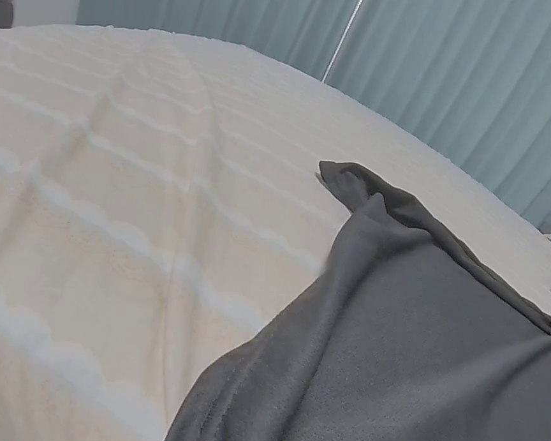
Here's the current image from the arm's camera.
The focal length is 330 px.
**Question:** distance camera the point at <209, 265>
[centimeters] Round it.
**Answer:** 18 cm.

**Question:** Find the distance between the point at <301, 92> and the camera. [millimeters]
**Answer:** 816 mm.

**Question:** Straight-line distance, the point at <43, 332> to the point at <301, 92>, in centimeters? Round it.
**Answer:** 81 cm.

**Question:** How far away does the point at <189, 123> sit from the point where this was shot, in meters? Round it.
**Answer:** 0.33 m.

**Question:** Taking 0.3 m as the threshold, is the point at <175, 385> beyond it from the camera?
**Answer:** Nope.

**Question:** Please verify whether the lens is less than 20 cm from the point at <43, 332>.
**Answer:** Yep.

